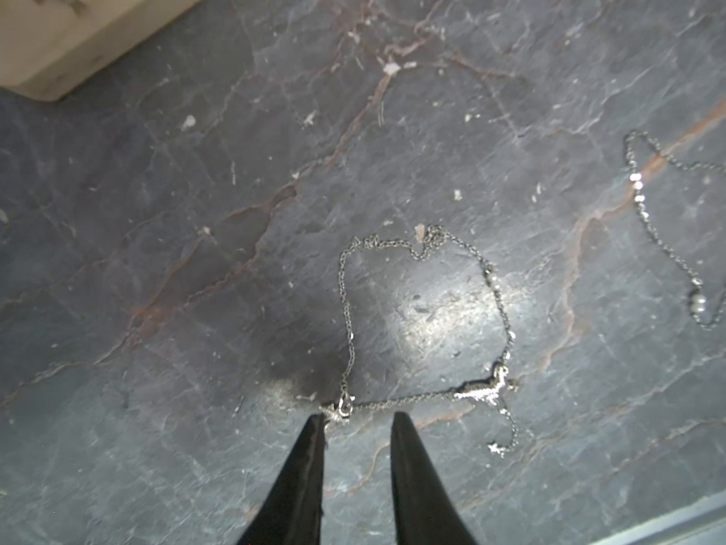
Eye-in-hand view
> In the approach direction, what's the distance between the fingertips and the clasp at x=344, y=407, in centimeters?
2.3
